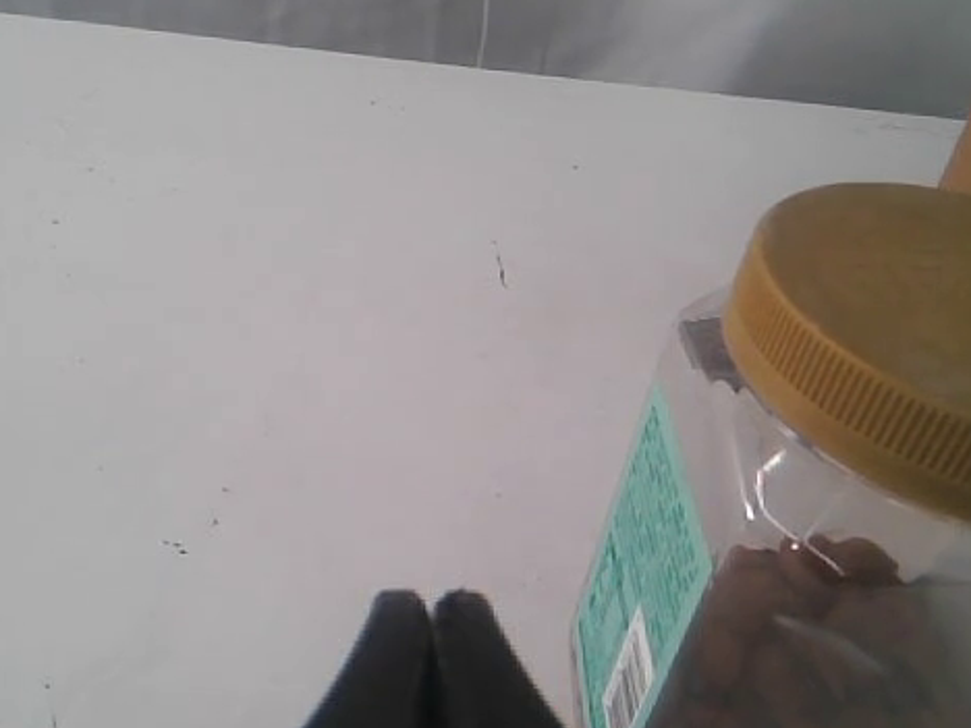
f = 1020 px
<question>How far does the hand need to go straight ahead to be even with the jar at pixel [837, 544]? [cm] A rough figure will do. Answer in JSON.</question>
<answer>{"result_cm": 6}</answer>
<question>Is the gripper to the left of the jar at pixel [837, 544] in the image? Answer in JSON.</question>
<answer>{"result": true}</answer>
